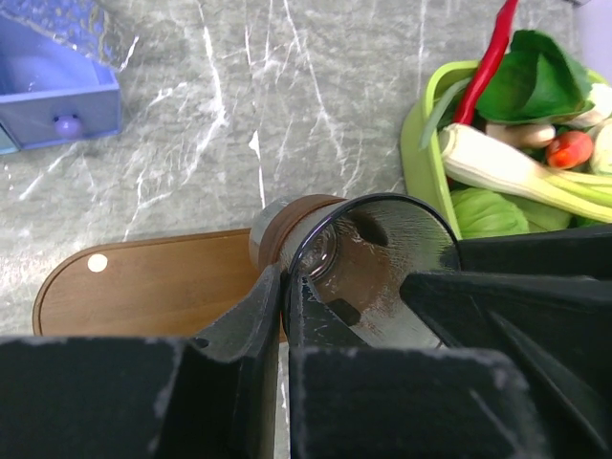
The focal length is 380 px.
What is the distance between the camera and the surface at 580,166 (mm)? 466 mm
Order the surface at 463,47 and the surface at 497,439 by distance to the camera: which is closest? the surface at 497,439
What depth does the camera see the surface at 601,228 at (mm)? 140 mm
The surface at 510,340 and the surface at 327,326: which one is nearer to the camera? the surface at 327,326
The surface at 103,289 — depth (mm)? 271 mm
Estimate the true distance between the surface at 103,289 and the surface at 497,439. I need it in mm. 292 mm
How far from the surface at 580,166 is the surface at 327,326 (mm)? 521 mm
